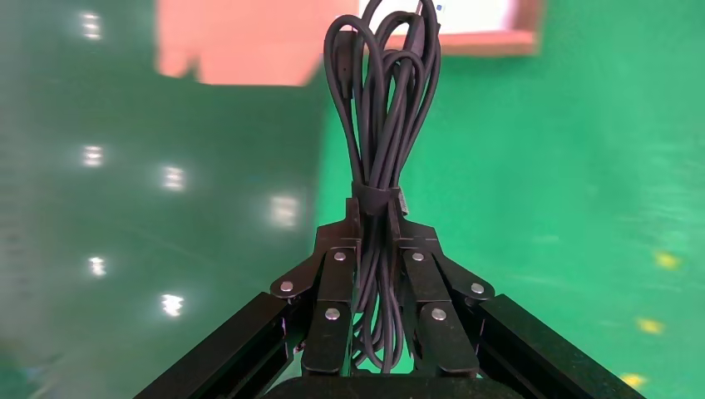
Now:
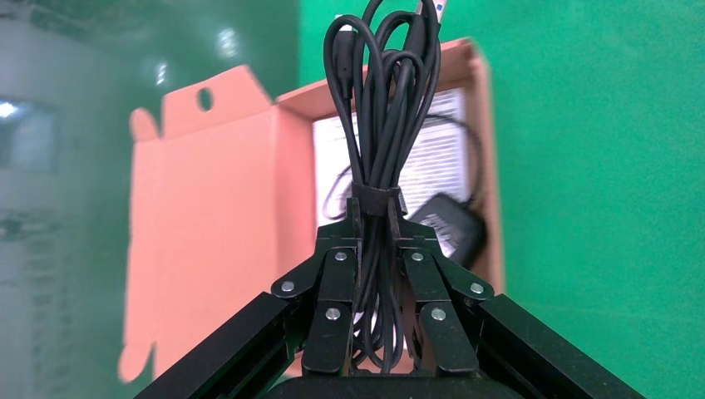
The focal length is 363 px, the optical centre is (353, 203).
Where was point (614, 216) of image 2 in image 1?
out of view
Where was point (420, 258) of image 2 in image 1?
on the gripper
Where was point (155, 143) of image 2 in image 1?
out of view
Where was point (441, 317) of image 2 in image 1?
on the gripper
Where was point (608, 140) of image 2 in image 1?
out of view
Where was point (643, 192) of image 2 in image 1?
out of view
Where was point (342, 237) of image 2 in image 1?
on the gripper
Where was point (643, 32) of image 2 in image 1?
out of view
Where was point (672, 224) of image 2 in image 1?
out of view
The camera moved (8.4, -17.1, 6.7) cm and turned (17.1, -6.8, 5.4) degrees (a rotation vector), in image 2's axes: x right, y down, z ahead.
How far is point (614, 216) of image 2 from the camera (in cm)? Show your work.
In image 1: out of view, so can't triangulate
Depth ~ 22.0 cm
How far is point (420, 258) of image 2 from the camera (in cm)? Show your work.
In image 1: it moves with the camera, so can't triangulate
Depth ~ 12.0 cm
